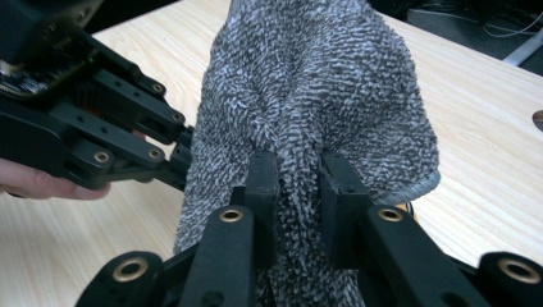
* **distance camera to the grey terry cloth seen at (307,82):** 3.9 inches
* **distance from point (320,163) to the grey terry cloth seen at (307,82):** 1.1 inches
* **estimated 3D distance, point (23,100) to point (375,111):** 5.5 inches
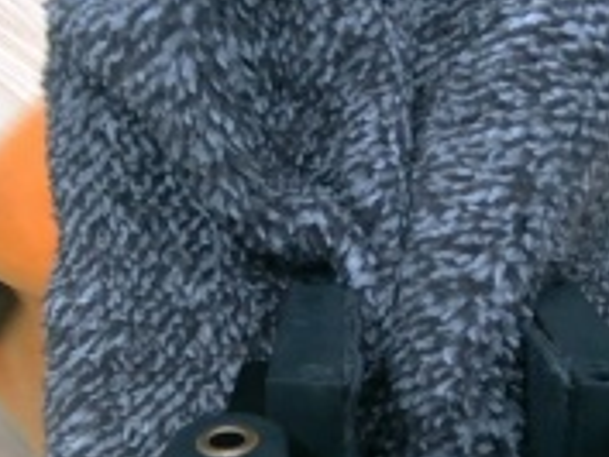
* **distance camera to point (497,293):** 3.3 inches
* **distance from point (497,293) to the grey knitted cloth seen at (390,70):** 1.2 inches
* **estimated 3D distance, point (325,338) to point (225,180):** 0.9 inches
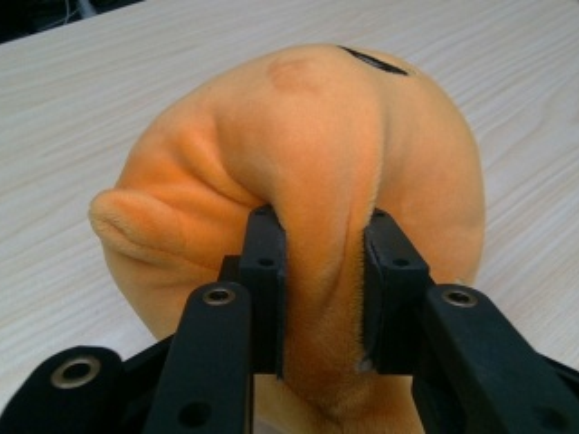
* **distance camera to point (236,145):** 3.9 inches
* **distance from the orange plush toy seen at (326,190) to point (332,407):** 2.1 inches
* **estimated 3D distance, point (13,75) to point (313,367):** 13.8 inches
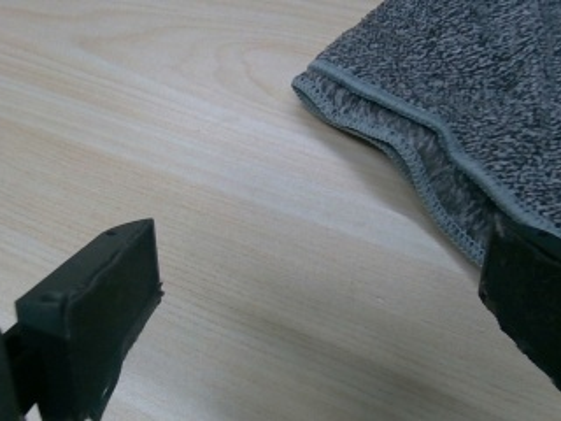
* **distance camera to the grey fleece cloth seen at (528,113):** 5.1 inches
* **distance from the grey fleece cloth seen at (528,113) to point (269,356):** 4.8 inches
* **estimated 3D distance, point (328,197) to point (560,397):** 3.8 inches
